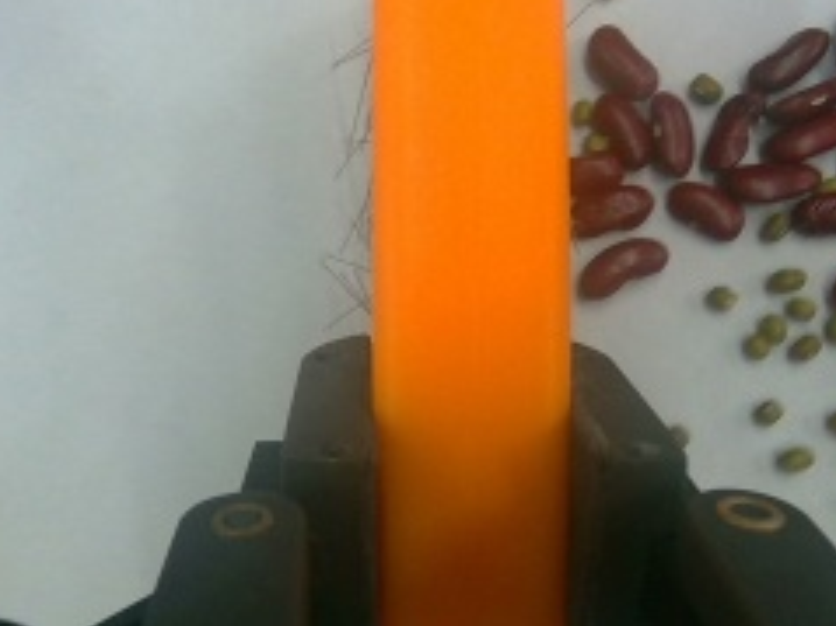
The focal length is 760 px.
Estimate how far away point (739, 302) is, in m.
0.14
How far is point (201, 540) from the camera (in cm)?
7.1
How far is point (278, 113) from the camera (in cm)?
16.6
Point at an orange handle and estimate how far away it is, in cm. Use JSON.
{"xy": [470, 43], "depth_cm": 8.1}
